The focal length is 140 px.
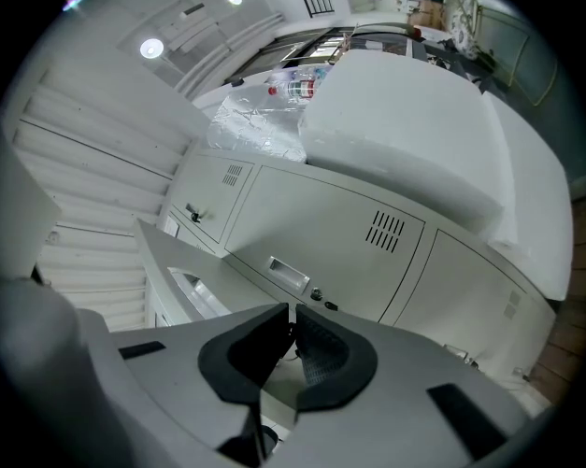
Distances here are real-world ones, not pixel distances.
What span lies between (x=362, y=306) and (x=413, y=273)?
4.71 inches

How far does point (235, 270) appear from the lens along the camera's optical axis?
13.85 inches

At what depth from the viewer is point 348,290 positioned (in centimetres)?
25.6

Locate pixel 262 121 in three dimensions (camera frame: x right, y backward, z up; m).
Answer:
(-0.114, -0.440, 0.417)

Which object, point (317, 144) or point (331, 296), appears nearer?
point (331, 296)

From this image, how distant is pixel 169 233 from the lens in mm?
523

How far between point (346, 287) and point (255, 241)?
23.3cm

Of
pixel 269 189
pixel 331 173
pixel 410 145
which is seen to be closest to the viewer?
pixel 410 145

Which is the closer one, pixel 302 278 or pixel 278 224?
pixel 302 278

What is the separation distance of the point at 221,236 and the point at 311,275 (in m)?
0.28

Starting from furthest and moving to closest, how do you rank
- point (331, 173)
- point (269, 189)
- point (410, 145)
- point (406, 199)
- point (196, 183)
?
point (196, 183) > point (269, 189) > point (331, 173) > point (406, 199) > point (410, 145)

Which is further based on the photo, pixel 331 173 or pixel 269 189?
pixel 269 189

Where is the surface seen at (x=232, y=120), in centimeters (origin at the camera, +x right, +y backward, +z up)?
(-28.1, -52.2, 52.9)

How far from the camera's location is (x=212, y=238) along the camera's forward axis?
40.5 centimetres

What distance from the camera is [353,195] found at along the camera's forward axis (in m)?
0.28

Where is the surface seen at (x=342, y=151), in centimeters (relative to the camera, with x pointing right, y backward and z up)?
(11.3, -28.8, 18.9)

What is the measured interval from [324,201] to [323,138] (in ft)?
0.47

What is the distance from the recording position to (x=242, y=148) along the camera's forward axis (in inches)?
18.44

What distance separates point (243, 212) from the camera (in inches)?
14.61

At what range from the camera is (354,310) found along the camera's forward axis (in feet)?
0.81

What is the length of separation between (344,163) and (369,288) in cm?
29.1

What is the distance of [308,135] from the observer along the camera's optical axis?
0.29 metres

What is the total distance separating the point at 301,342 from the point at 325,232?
0.728ft
